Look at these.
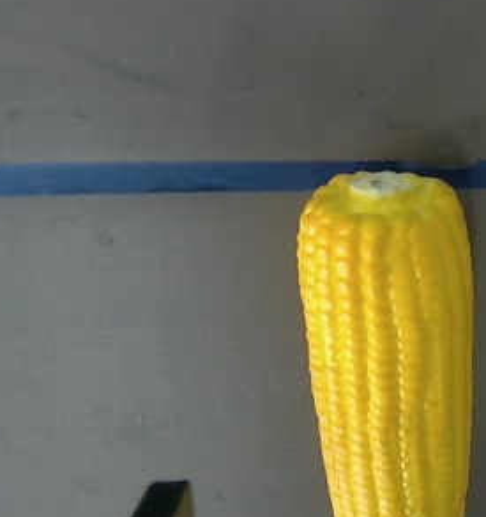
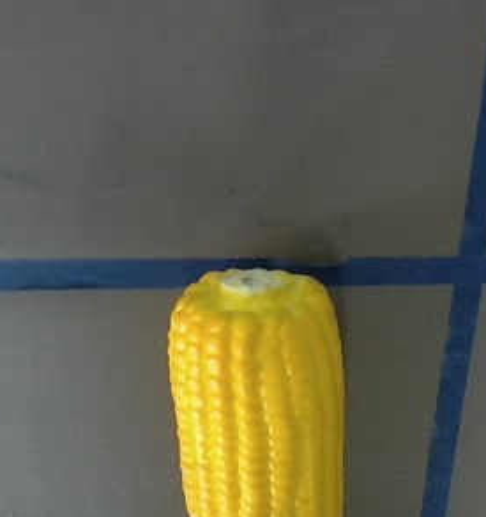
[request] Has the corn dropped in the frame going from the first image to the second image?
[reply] yes
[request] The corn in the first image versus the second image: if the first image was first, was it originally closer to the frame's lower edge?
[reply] no
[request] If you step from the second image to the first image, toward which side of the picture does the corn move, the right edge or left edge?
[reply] right edge
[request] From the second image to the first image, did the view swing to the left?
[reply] yes
